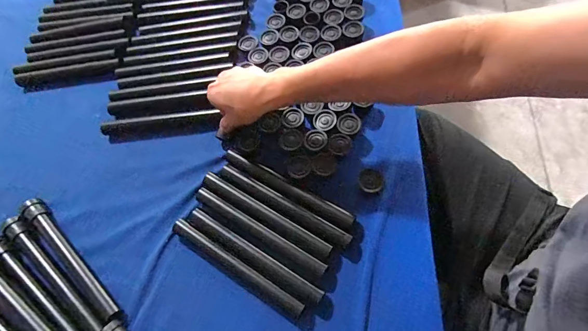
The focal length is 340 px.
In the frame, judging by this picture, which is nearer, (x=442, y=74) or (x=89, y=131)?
(x=442, y=74)

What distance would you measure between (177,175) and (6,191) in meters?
0.309

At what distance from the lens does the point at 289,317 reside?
0.425m

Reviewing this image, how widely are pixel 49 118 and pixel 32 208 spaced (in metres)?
0.183

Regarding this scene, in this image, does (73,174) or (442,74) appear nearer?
(442,74)

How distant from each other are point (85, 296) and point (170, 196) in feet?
0.577

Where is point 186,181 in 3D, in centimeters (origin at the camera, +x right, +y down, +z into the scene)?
(-17.0, 2.5, 53.3)

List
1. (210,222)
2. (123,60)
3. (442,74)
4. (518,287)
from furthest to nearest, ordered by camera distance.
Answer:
(123,60)
(210,222)
(518,287)
(442,74)

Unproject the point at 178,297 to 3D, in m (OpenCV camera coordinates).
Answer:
(-0.159, 0.182, 0.467)

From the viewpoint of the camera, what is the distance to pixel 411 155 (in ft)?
1.687

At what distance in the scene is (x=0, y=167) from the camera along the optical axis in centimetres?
59.6

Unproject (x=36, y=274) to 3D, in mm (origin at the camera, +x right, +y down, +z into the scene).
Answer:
(-373, 157, 490)

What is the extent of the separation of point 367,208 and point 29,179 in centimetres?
56.9

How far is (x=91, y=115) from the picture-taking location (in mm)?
608

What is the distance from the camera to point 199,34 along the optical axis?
645mm

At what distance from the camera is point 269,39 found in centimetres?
59.0

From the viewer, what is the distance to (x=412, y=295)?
425 mm

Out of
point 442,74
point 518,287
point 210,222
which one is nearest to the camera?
point 442,74

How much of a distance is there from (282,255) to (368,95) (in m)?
0.235

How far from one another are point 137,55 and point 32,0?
1.095ft

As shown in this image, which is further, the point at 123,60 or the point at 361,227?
the point at 123,60

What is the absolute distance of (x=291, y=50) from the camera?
57.4 centimetres

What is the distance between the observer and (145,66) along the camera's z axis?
628 mm
